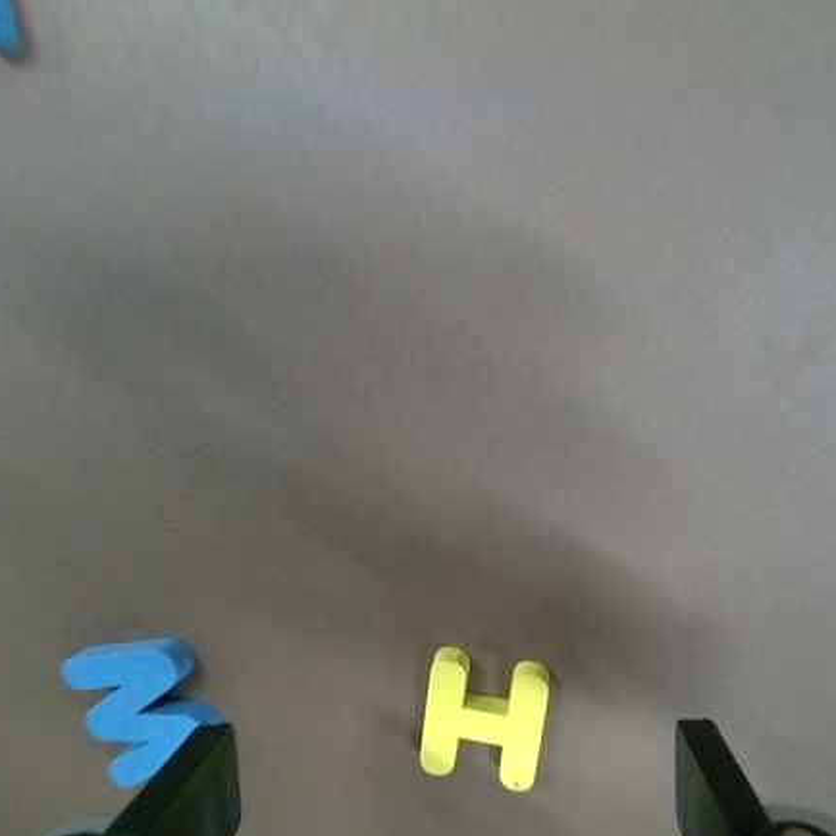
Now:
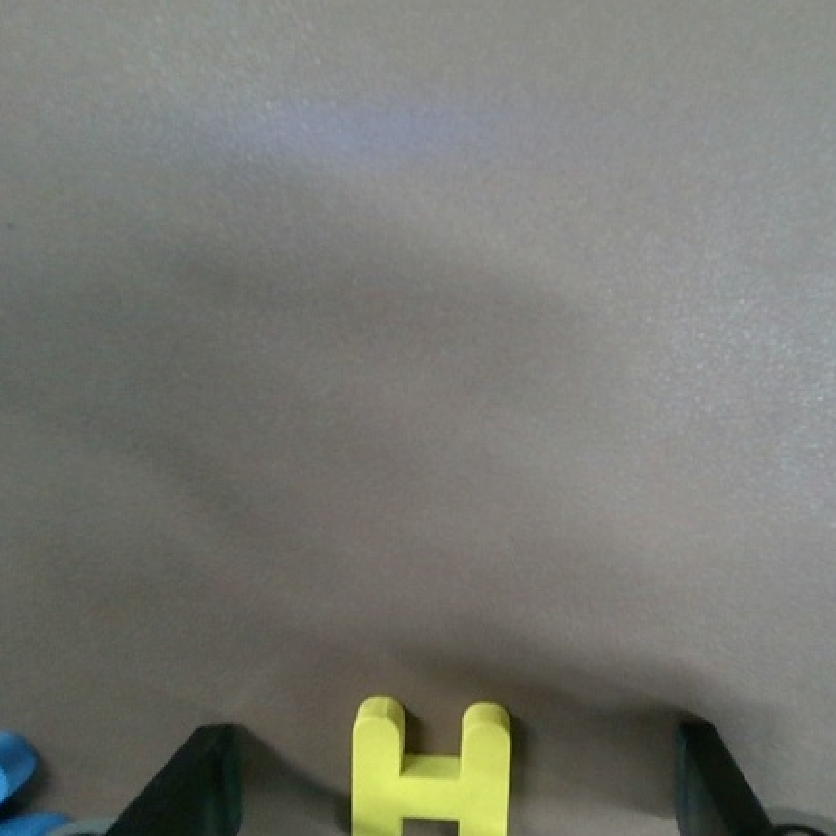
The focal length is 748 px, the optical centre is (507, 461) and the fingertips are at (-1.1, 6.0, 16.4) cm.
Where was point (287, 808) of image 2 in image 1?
[373, 719]
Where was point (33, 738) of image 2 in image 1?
[195, 645]
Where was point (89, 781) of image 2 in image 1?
[231, 681]
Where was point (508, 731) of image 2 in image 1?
[547, 684]
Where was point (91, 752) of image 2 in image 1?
[234, 659]
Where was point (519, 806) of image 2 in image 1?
[552, 736]
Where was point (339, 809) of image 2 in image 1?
[413, 725]
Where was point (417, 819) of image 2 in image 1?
[470, 741]
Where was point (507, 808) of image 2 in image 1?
[540, 741]
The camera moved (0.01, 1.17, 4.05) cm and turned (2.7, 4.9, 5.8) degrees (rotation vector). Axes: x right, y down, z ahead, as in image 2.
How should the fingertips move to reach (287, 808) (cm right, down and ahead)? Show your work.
Same point in image 1: (373, 719)
Lens distortion: small
Corrected for the turn = (373, 719) rotated by (-2.7, -4.9, -5.8) degrees = (333, 780)
Parallax in x = 333 - 287 = 46 px
Pixels from centre = 333 - 507 = -174 px
Depth = (focal length * move right - pixels from centre * move ahead) / parallax = (748 * 0.01 - (-174) * 4.05) / 46 = (7.48 - (-704.7)) / 46 = 712.18 / 46 = 15.5 cm
Right of the camera = (x - centre x) * depth / focal length = (287 - 507) * 15.5 / 748 = -4.6 cm
Down from the camera = (y - centre y) * depth / focal length = (808 - 461) * 15.5 / 748 = 7.2 cm
From the fingertips = (right, down, depth) - fingertips = (-4.6, 7.2, 15.5) - (-1.1, 6.0, 16.4) = (-3.5, 1.2, -0.9) cm
Is that point where the fingertips would close? maybe
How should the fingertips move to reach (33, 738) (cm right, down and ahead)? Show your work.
Same point in image 1: (195, 645)
Lens distortion: small
Corrected for the turn = (195, 645) rotated by (-2.7, -4.9, -5.8) degrees = (135, 727)
Parallax in x = 135 - 33 = 102 px
Pixels from centre = 135 - 507 = -372 px
Depth = (focal length * move right - pixels from centre * move ahead) / parallax = (748 * 0.01 - (-372) * 4.05) / 102 = (7.48 - (-1506.6)) / 102 = 1514.08 / 102 = 14.8 cm
Right of the camera ~ -9.5 cm
Down from the camera ~ 5.6 cm
From the fingertips = (right, down, depth) - fingertips = (-9.5, 5.6, 14.8) - (-1.1, 6.0, 16.4) = (-8.4, -0.4, -1.6) cm
Is that point where the fingertips would close? no
